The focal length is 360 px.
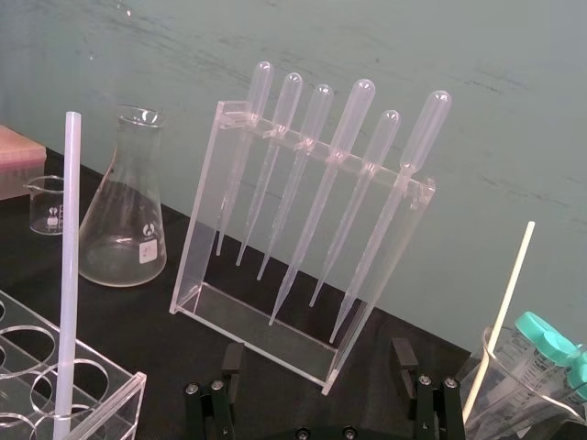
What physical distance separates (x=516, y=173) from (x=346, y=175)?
0.893 ft

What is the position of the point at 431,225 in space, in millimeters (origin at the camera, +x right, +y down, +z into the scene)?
(235, -1, 631)

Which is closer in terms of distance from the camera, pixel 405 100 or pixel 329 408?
pixel 329 408

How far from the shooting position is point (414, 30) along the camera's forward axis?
1.813 ft

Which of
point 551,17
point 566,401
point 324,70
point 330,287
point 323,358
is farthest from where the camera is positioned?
point 324,70

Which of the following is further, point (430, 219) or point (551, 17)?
point (430, 219)

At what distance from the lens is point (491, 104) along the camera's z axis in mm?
546

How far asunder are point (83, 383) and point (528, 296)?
0.653 metres

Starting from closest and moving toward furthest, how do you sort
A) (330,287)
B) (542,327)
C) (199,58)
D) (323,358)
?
(542,327)
(323,358)
(330,287)
(199,58)

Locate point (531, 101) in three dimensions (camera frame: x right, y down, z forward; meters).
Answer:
(0.346, -0.184, 0.528)

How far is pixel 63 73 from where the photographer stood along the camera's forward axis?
806 mm

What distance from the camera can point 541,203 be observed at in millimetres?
563

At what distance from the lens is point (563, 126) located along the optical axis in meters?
0.524

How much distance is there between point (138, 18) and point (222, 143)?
2.014ft

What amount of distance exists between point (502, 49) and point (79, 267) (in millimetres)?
608

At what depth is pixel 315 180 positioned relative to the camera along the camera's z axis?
68.0cm

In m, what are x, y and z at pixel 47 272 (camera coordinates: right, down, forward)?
(-0.220, 0.041, 0.315)

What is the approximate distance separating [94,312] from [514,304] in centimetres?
63.5

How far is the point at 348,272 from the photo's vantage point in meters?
0.680

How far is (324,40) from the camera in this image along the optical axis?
60.1 centimetres

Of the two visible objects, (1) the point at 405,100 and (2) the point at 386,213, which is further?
(1) the point at 405,100

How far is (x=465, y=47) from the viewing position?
536 mm

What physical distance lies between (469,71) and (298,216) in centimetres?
36.2
